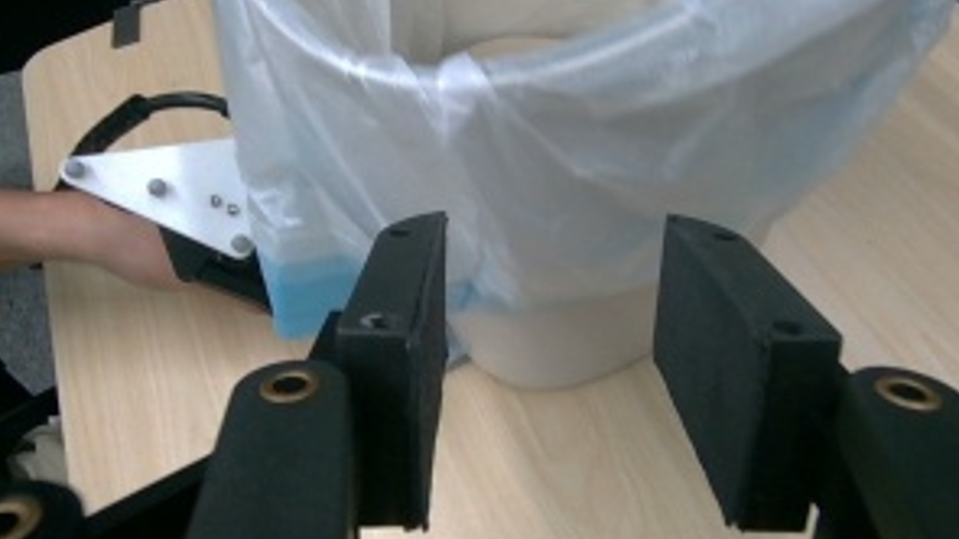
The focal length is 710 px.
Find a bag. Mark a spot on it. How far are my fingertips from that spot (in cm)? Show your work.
Where the fingertips would meet: at (539, 258), depth ≈ 11.2 cm
Bag: at (557, 128), depth ≈ 15.4 cm
Ahead = object depth − fingertip depth = 15.4 − 11.2 = 4.2 cm
Right of the fingertips ≈ 0.7 cm
Down from the fingertips ≈ -2.6 cm
Total distance = √(ahead² + right² + down²) = √(4.2² + 0.7² + (-2.6)²) = 5.0 cm
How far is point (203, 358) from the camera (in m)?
0.392
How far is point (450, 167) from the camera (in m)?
0.163
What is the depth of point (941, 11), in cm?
18.8
